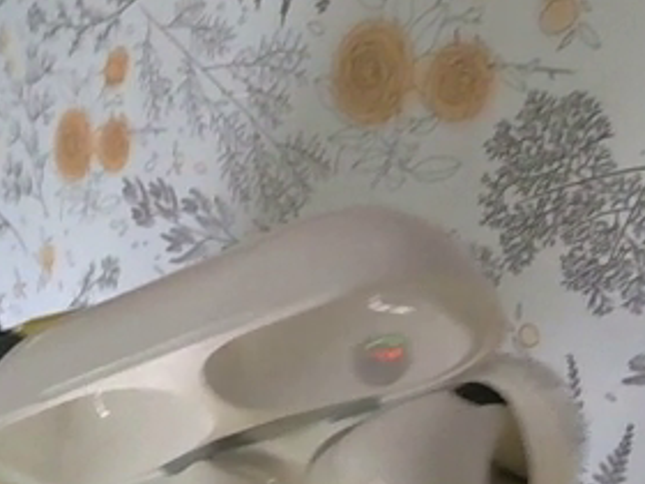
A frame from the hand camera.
Query: I'm trying to figure out if the spot at <61, 3> or the open lid at pixel <229, 328> is closer to the camera. Which? Answer in JSON.
Result: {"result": "open lid at pixel <229, 328>"}
Query: Does the camera see the spot at <215, 309> at a greater distance than the spot at <155, 5>? Answer in JSON.
Result: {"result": false}
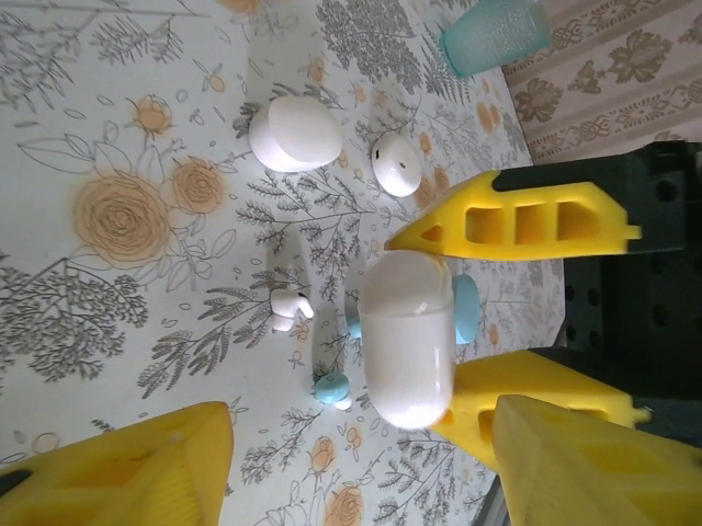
Query: I'm trying to figure out if the round white disc at pixel <396, 164> or the case at pixel <406, 338> is closer to the camera. Which? Answer in JSON.
Result: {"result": "case"}
Query: Does the camera see the spot at <442, 339> at a greater distance than the spot at <78, 106>? Answer in JSON.
Result: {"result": false}
